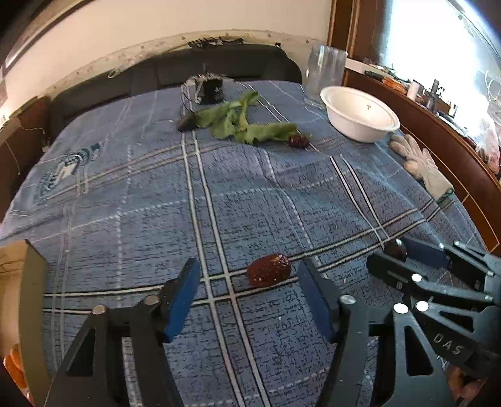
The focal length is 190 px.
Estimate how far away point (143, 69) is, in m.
0.77
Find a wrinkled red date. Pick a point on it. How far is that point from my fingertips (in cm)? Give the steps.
Where the fingertips would meet: at (249, 261), depth ≈ 13.1 cm
Wrinkled red date: at (268, 270), depth ≈ 11.8 cm
Ahead = object depth - fingertip depth = 11.8 - 13.1 = -1.3 cm
Right of the fingertips ≈ 1.2 cm
Down from the fingertips ≈ 0.3 cm
Distance = √(ahead² + right² + down²) = √((-1.3)² + 1.2² + 0.3²) = 1.8 cm
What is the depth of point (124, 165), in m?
0.20
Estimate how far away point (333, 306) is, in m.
0.07
